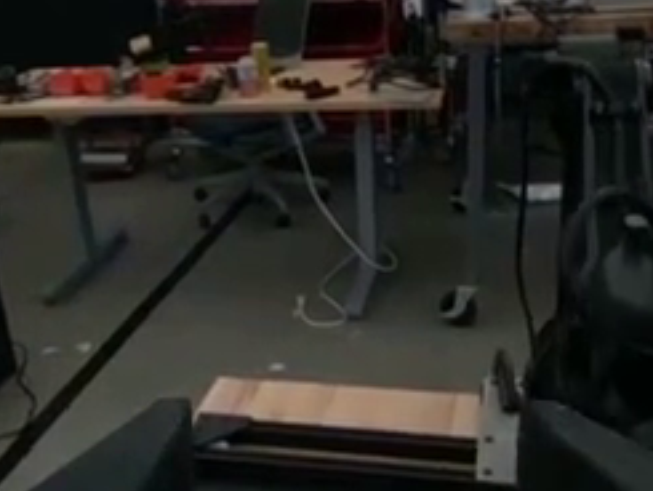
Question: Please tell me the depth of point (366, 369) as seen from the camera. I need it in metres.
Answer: Looks like 2.762 metres.

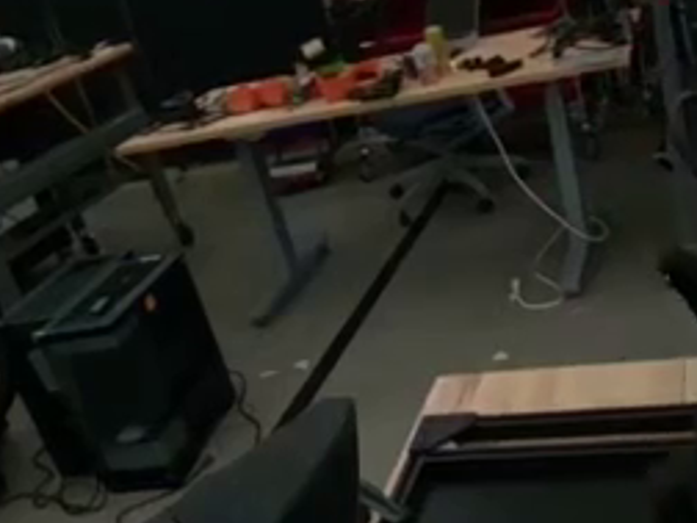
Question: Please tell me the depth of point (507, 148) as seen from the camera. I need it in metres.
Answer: Looks like 4.130 metres.

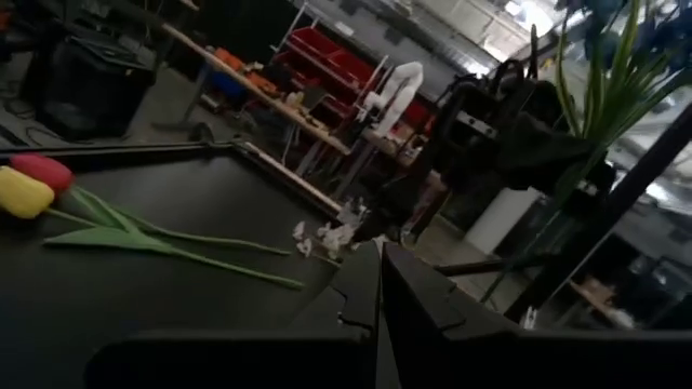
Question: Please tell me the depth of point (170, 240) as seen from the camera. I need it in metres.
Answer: Looks like 0.401 metres.

